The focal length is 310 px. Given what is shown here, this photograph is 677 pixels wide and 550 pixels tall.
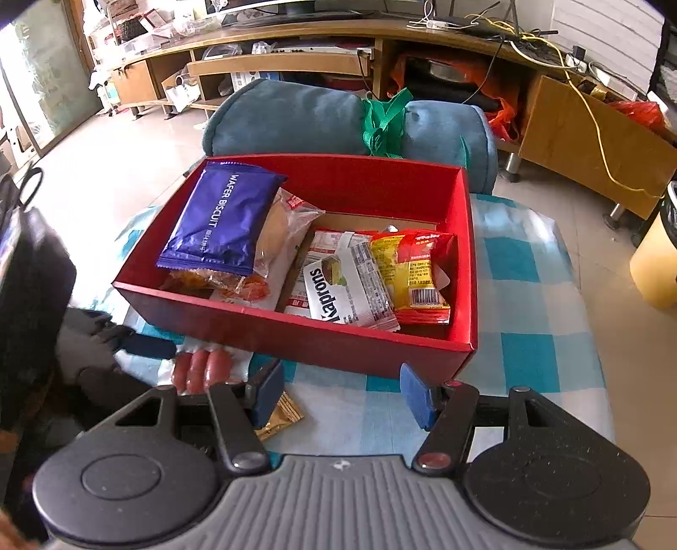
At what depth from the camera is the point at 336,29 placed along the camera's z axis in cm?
58.5

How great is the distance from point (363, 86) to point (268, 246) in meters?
0.878

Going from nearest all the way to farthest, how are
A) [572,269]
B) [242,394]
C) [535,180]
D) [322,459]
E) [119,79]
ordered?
[322,459] → [242,394] → [572,269] → [535,180] → [119,79]

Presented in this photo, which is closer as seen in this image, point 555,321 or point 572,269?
point 555,321

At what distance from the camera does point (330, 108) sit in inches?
13.45

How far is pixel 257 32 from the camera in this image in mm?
642

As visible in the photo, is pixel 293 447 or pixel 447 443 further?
pixel 293 447

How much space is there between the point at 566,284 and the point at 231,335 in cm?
31.4

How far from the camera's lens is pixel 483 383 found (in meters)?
0.219

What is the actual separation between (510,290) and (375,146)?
8.13 inches

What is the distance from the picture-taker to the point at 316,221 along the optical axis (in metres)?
0.321

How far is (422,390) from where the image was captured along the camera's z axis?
10.0cm

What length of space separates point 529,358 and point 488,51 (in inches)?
27.28

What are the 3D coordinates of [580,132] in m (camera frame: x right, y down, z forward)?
(0.548, -0.370, 0.496)

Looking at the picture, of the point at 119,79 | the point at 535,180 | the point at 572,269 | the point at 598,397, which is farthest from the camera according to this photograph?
the point at 119,79

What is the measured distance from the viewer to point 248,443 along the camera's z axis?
6.2 cm

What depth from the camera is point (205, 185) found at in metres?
0.225

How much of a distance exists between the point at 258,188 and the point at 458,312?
0.169 meters

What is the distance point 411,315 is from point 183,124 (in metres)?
1.402

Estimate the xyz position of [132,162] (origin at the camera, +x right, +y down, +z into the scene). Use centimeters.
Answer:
(-86.0, -54.2, 100.5)

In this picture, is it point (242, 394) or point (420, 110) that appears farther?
point (420, 110)

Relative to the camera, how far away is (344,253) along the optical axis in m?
0.246

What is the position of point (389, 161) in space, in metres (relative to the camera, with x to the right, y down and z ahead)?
(0.044, -0.123, 0.273)
